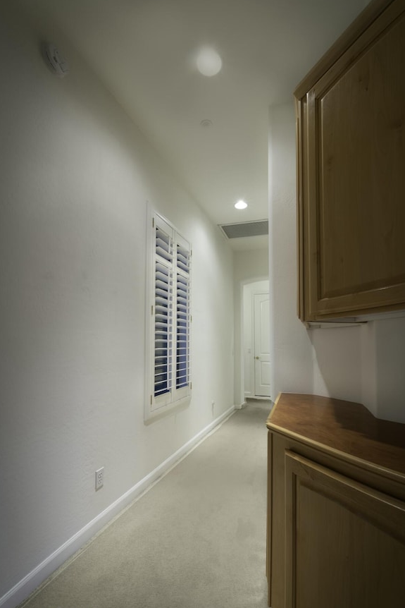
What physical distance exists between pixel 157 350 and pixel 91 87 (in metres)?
1.92

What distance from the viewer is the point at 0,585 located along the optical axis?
129cm

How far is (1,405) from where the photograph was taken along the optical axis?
4.43 ft

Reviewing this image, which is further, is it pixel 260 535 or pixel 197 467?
pixel 197 467

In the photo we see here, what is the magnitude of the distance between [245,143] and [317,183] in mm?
1559

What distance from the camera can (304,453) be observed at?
106cm

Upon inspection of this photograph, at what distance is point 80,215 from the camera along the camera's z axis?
1884 mm

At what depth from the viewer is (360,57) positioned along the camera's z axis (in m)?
1.19

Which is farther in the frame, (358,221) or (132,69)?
(132,69)

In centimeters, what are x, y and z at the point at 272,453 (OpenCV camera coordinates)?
(28, 61, 123)

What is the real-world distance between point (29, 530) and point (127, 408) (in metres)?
0.89

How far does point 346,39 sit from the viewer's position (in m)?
1.24

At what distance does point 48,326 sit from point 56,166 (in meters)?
0.87

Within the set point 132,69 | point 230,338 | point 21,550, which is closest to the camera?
point 21,550

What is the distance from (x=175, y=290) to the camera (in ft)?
10.1

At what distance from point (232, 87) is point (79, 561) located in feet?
9.73

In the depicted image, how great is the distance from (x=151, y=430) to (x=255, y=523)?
1040 mm

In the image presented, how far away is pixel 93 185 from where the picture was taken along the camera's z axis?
2006 mm

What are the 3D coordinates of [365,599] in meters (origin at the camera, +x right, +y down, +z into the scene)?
(0.44, 0.80, 0.81)

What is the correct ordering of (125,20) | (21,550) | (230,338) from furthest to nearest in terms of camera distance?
(230,338) → (125,20) → (21,550)

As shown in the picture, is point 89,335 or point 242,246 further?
point 242,246

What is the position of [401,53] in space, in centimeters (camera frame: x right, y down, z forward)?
(66, -83, 103)

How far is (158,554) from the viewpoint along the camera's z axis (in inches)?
66.1
